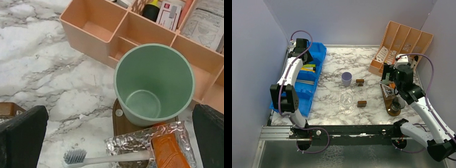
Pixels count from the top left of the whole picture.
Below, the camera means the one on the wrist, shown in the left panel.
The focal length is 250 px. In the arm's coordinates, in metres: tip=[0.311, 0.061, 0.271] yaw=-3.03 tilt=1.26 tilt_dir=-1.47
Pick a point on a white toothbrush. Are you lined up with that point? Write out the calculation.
White toothbrush: pixel (110, 158)
Spot straight below the gripper: (119, 143)
Error right in the image ≈ -0.009 m
Error up in the image ≈ -0.018 m
Image right, in the arm's axes = (cos(yaw), sin(yaw)) = (cos(-3.03), sin(-3.03)) = (-0.994, -0.111)
Image up, in the arm's axes = (-sin(yaw), cos(yaw)) = (0.111, -0.994)
Move = error right × image right + error up × image up = -0.009 × (-0.994, -0.111) + (-0.018) × (0.111, -0.994) = (0.007, 0.019) m
New position = tip + move = (0.311, 0.061) + (0.007, 0.019) = (0.318, 0.080) m
Length of the move = √(0.007² + 0.019²) = 0.02025 m
Lined up (within 0.02 m)? 0.02025 ≥ 0.02, so no
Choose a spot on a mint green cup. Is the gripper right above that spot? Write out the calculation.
Mint green cup: pixel (153, 82)
Spot straight below the gripper: (119, 143)
Error right in the image ≈ 0.049 m
Error up in the image ≈ 0.090 m
Image right, in the arm's axes = (cos(yaw), sin(yaw)) = (cos(-3.03), sin(-3.03)) = (-0.994, -0.111)
Image up, in the arm's axes = (-sin(yaw), cos(yaw)) = (0.111, -0.994)
Move = error right × image right + error up × image up = 0.049 × (-0.994, -0.111) + 0.090 × (0.111, -0.994) = (-0.039, -0.095) m
New position = tip + move = (0.311, 0.061) + (-0.039, -0.095) = (0.272, -0.034) m
Length of the move = √((-0.039)² + (-0.095)²) = 0.103 m
Lined up (within 0.02 m)? 0.103 ≥ 0.02, so no
